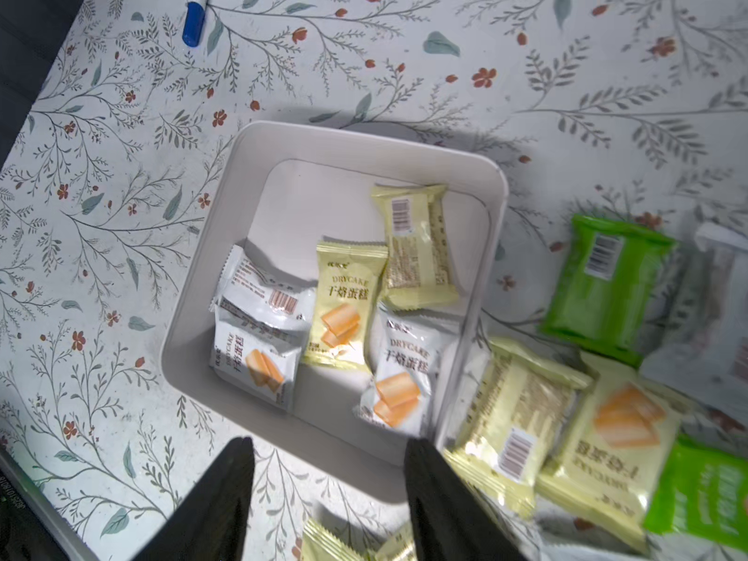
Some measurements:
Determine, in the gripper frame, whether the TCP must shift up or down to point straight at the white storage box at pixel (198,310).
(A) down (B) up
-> (A) down
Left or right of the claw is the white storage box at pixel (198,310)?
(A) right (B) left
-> (B) left
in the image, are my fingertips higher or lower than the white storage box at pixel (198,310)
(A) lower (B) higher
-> (A) lower
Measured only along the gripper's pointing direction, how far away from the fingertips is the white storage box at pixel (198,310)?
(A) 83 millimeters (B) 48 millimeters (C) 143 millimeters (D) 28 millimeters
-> (C) 143 millimeters
